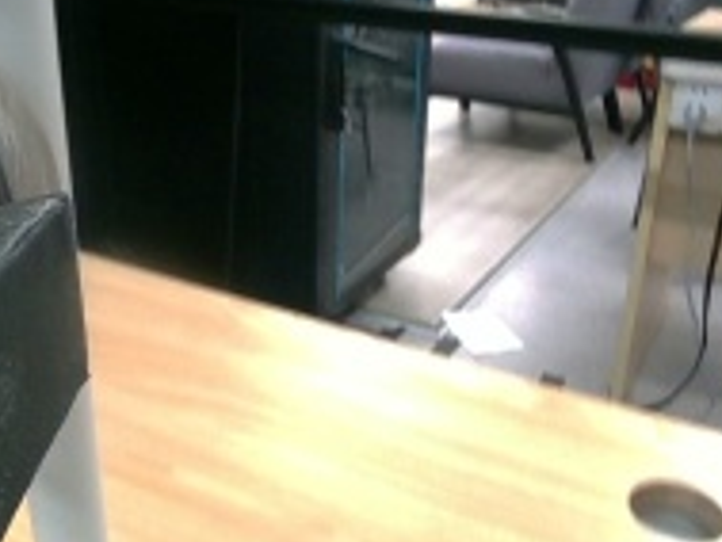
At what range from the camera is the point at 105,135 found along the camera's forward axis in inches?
59.95

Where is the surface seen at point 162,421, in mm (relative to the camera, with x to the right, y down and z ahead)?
(-117, 88, 498)

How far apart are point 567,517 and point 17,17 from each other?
367 mm

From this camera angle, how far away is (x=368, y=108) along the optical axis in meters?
1.880

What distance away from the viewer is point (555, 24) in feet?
3.594

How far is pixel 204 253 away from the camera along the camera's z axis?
162.1 centimetres

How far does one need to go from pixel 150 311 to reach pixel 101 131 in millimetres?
987

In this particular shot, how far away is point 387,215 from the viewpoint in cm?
223.2

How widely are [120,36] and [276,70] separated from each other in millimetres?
292

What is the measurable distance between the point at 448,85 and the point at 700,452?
9.977ft

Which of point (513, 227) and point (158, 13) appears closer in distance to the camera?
point (158, 13)

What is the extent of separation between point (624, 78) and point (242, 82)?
8.980 ft

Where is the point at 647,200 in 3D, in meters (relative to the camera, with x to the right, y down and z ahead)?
(0.535, -0.134, 1.543)

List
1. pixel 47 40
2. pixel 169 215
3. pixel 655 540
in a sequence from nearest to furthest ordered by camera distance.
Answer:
pixel 47 40 < pixel 655 540 < pixel 169 215

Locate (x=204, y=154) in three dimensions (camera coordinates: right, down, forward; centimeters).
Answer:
(-29.2, -21.9, 153.6)

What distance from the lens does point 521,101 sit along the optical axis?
10.825ft

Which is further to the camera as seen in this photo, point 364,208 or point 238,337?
point 364,208

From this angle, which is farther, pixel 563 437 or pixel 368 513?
pixel 563 437

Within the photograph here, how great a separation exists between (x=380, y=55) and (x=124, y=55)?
0.600 m

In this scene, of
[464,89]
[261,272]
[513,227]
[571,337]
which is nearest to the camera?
[261,272]

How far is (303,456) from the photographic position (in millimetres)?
472

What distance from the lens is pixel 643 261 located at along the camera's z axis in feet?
5.232

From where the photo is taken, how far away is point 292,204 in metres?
1.679
